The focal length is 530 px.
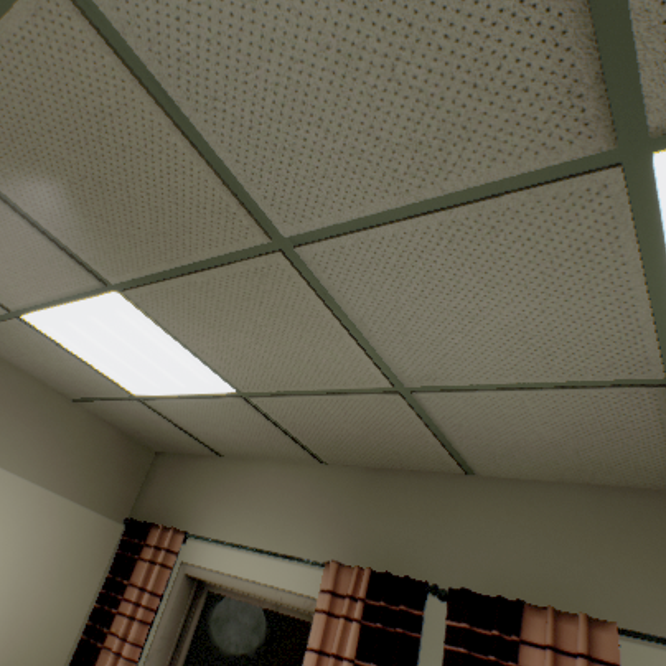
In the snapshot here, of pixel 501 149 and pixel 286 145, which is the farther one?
pixel 286 145

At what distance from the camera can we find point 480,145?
1354 millimetres

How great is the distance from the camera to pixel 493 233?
1.58 m

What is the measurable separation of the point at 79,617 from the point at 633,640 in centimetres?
374

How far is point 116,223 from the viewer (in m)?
1.93

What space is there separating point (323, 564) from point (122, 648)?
1.65 m

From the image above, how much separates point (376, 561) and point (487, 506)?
2.32 feet

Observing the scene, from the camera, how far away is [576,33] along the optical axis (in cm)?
111

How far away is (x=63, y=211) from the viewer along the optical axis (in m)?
1.95

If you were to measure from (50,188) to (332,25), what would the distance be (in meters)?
1.24

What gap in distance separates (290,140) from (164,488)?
12.1 ft

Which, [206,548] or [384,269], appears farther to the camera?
[206,548]

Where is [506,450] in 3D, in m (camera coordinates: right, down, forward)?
(0.84, 0.59, 2.74)

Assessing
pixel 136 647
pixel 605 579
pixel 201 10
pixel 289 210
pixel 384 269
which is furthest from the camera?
pixel 136 647

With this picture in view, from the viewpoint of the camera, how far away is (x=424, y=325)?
202 centimetres

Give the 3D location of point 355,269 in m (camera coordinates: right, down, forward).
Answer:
(0.06, -0.21, 1.84)

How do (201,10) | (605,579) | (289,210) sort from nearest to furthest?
(201,10)
(289,210)
(605,579)

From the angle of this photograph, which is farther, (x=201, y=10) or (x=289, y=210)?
(x=289, y=210)

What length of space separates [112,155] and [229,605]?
10.4 feet

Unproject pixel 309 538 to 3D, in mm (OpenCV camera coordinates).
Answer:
(-176, 1347, 3413)

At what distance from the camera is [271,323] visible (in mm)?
2275

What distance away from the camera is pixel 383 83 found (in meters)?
1.27

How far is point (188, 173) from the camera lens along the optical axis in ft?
5.37
